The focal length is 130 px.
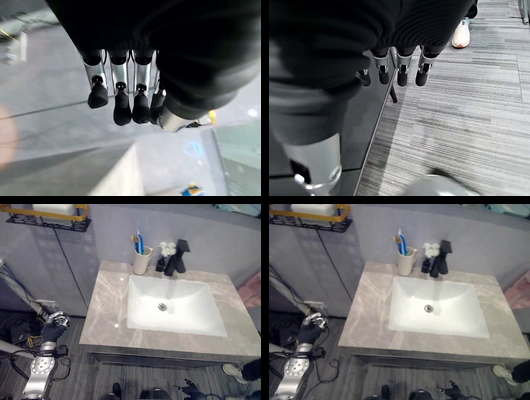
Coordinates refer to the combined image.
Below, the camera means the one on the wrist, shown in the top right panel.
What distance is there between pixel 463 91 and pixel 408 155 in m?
0.42

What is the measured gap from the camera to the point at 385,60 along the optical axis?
0.15m

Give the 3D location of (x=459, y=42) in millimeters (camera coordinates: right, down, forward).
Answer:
(354, -325, 805)

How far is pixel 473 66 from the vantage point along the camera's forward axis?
2.471 ft

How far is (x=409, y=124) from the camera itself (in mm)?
654

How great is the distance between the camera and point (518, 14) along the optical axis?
0.89 m

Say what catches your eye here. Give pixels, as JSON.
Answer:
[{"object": "floor", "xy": [465, 106]}]

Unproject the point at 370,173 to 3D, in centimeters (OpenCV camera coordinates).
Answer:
(-13.1, 34.6, 57.7)

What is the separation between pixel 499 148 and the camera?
0.53 metres

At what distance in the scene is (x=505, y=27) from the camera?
0.85 metres

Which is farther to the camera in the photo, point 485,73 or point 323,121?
point 485,73

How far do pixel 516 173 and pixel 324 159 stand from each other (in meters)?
0.67

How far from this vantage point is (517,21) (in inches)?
33.81

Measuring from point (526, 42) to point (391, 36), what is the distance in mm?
1030

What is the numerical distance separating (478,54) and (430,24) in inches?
33.93

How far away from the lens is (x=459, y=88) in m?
0.70

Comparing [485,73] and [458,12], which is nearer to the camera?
[458,12]

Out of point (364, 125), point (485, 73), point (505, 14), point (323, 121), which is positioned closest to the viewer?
point (323, 121)
